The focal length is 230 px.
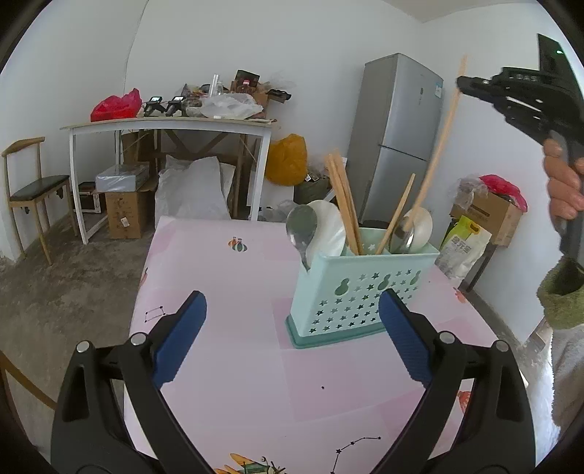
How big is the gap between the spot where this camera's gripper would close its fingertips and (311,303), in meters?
0.105

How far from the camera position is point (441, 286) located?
1.425 ft

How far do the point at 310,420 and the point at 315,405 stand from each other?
0.065 ft

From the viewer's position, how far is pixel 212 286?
12.87 inches

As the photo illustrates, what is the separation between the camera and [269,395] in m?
0.191

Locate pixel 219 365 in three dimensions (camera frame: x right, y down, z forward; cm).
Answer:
(-8.4, 15.1, 21.1)

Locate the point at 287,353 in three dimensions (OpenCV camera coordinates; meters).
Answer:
(-0.007, 0.149, 0.247)

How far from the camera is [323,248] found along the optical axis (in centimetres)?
20.7

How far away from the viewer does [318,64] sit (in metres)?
1.729

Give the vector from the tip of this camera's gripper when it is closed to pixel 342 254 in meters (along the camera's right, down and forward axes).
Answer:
(0.048, -0.013, 0.080)

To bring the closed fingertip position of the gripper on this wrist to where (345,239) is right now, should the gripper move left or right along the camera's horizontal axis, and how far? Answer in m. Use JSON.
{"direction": "right", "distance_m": 0.049}

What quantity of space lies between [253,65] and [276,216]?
1.504 meters

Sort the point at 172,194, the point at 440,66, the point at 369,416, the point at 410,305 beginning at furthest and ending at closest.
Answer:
the point at 440,66 → the point at 172,194 → the point at 410,305 → the point at 369,416

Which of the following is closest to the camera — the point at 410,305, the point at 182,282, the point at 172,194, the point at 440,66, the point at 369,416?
the point at 369,416

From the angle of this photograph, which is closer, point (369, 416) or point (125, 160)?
point (369, 416)

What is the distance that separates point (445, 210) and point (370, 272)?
193.5cm

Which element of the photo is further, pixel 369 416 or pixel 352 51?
pixel 352 51

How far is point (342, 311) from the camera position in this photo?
0.246 meters

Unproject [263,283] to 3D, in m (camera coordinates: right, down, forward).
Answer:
(-0.049, 0.084, 0.360)

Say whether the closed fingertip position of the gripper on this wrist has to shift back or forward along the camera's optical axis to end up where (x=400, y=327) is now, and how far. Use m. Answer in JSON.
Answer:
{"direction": "back", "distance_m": 0.047}

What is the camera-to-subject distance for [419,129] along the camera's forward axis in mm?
1608

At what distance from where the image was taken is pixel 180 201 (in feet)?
4.341

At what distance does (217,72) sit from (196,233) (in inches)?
77.12

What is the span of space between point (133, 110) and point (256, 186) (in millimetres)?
794

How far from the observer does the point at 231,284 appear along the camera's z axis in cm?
34.0

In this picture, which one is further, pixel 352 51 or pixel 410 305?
pixel 352 51

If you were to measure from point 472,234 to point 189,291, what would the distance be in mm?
1439
